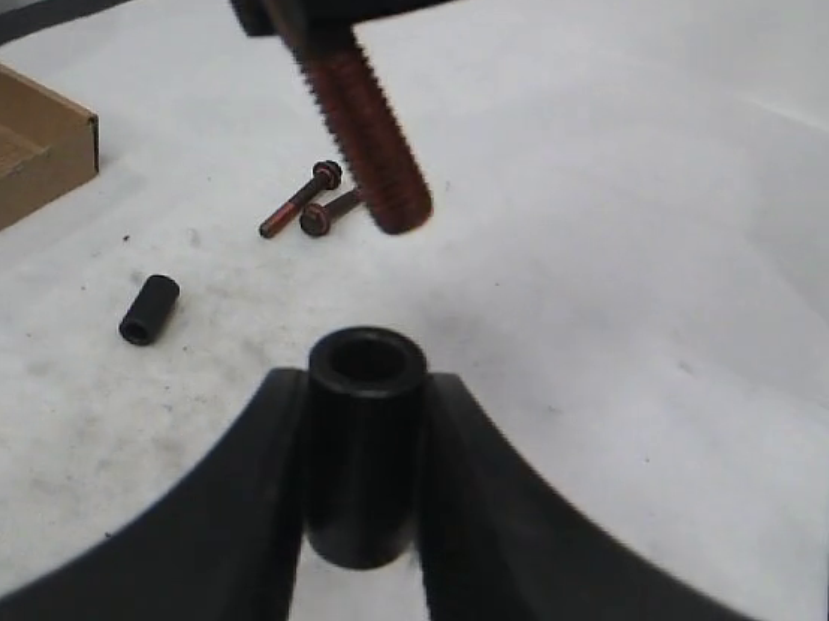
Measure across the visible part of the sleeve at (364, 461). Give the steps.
Actual size ≈ 3.6 cm
Endpoints: (361, 569), (369, 327)
Size in the image = √((369 - 361)² + (569 - 327)²) = 242 px
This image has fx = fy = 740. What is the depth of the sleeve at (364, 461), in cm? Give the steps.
Depth = focal length × actual size / size in the image = 740 × 3.6 / 242 = 11.0 cm
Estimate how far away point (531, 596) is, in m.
0.062
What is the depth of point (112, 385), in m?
0.329
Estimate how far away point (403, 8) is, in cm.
8.2
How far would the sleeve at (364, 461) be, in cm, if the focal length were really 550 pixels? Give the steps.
Depth = focal length × actual size / size in the image = 550 × 3.6 / 242 = 8.2 cm
